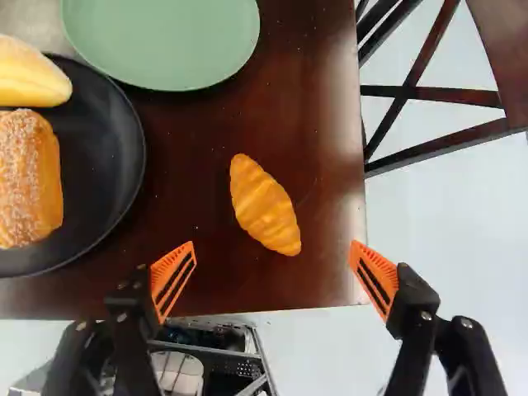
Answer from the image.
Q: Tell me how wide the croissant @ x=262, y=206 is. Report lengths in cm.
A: Somewhere near 6.6 cm.
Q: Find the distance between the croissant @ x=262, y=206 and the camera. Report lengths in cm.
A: Its depth is about 22.1 cm.
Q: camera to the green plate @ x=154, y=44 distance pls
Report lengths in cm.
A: It's 24.7 cm away.
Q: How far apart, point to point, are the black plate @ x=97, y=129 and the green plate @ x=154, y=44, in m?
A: Around 0.130 m, point to point.
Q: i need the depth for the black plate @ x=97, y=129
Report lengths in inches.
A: About 9.3 in from the camera.
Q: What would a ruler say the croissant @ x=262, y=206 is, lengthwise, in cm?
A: 12.0 cm.
